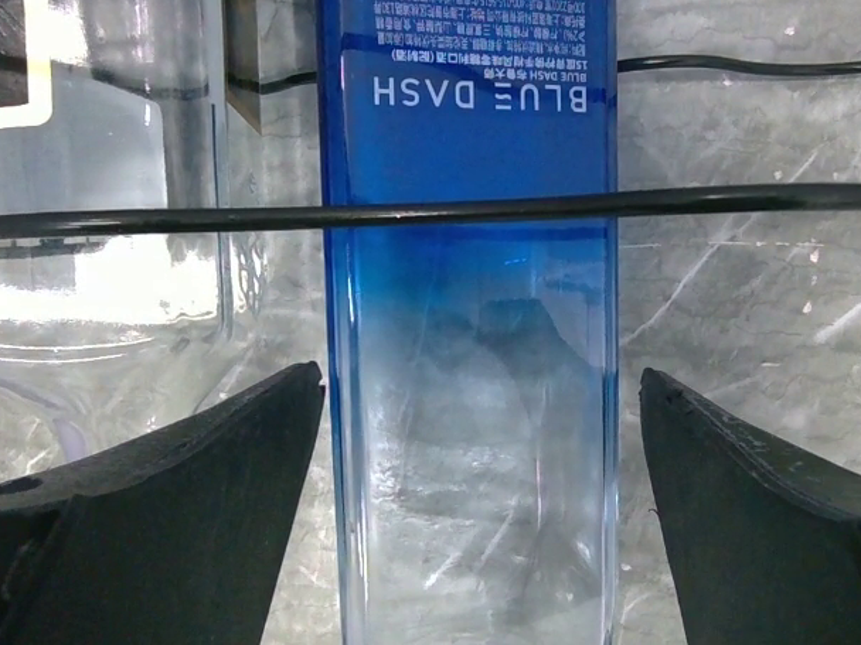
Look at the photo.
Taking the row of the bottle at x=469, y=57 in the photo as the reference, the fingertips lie below it.
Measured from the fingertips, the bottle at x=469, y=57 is 74 millimetres away.
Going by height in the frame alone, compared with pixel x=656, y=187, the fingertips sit lower.
